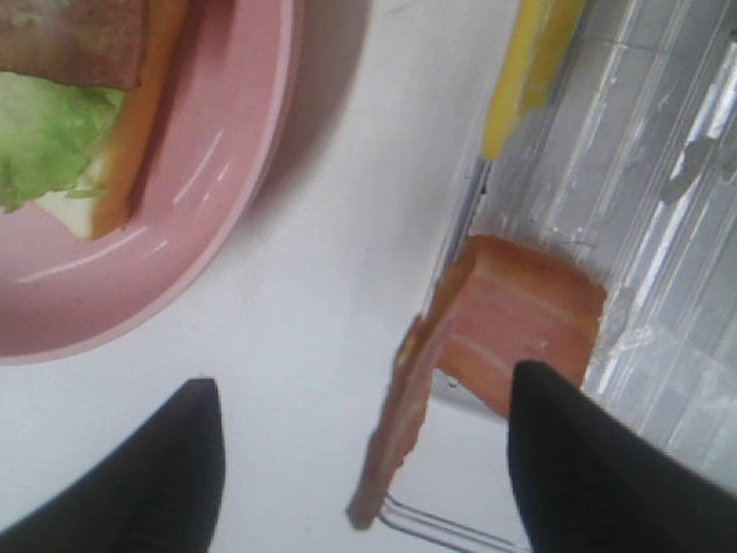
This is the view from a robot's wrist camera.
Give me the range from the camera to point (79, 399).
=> It's roughly 0.24 m from the lens.
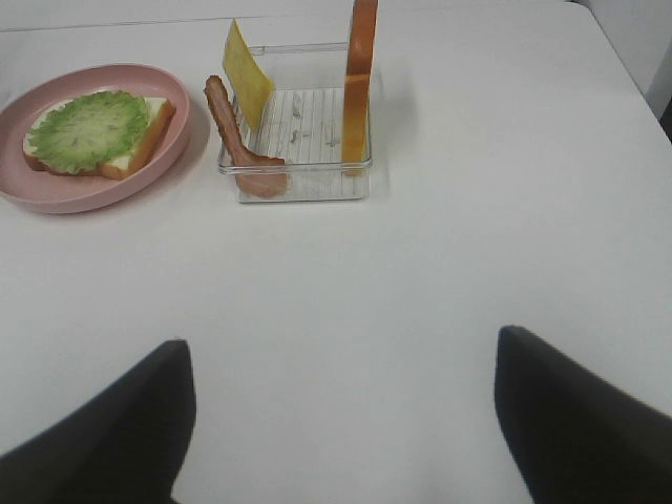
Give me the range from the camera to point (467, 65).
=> It's roughly 0.60 m from the lens.
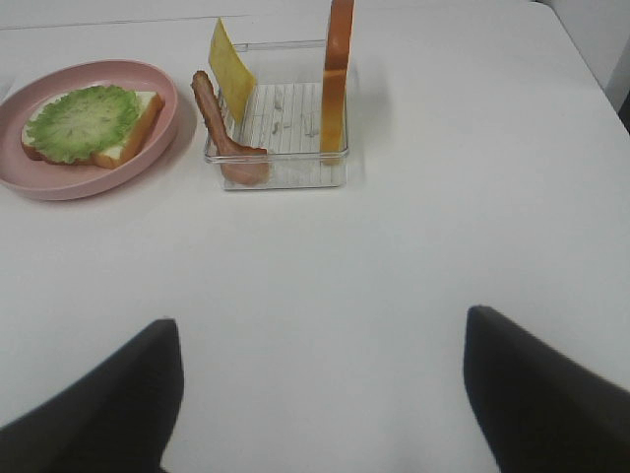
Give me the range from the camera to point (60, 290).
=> It's roughly 0.42 m from the lens.
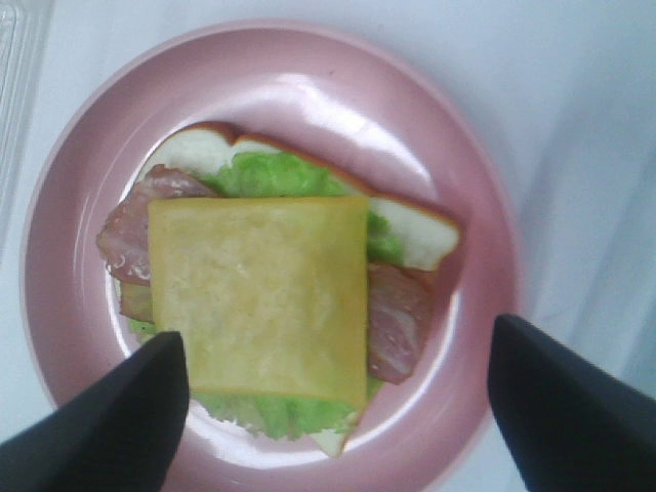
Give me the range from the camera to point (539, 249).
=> It's roughly 0.21 m from the lens.
